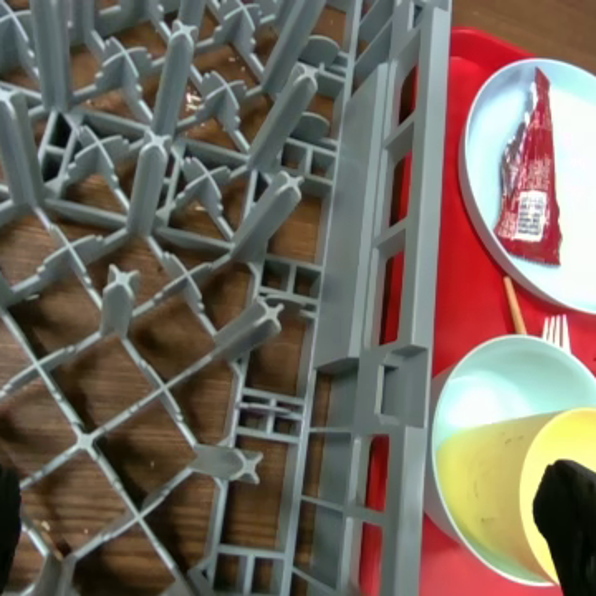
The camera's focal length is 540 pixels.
Sideways, where's the yellow cup at (495, 456) compared to the fingertips? Use inches.

right 4

What depth does the camera see the yellow cup at (495, 456) at? Use inches.

9

